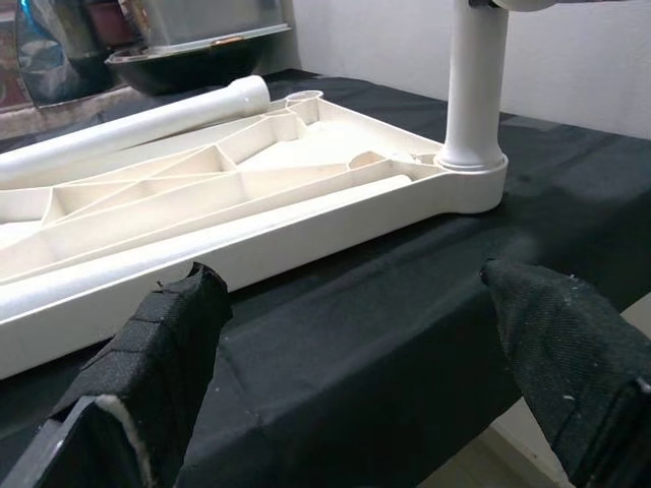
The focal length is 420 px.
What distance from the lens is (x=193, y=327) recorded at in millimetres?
81

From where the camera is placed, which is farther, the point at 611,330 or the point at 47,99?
the point at 47,99

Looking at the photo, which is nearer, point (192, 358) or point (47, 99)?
point (192, 358)

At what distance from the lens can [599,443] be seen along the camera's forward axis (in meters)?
0.065

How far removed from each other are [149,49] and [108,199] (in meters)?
0.648

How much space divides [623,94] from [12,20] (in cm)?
113.4

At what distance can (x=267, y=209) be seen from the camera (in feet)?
0.975

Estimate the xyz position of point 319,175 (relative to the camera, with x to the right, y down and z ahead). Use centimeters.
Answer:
(-0.7, -5.6, 33.9)

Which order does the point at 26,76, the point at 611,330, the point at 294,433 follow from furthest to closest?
the point at 26,76 → the point at 294,433 → the point at 611,330

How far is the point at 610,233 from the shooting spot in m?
0.283

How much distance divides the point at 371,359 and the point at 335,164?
17.7 cm

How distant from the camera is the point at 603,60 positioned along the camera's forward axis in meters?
0.400

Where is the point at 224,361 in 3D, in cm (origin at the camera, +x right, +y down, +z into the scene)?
(-5.6, 6.3, 22.0)

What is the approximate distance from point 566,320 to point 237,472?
16.2 cm

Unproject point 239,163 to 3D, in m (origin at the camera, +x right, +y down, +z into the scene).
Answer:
(-0.098, -0.089, 0.454)

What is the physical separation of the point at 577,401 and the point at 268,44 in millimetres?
917

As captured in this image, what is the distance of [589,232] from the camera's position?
274mm

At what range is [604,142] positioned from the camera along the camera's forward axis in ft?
1.275

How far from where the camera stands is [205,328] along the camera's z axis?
0.089 metres

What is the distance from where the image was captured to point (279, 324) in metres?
0.237

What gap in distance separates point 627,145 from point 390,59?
1.253 ft

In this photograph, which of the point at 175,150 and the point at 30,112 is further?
the point at 30,112

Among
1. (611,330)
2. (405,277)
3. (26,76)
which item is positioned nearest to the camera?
(611,330)
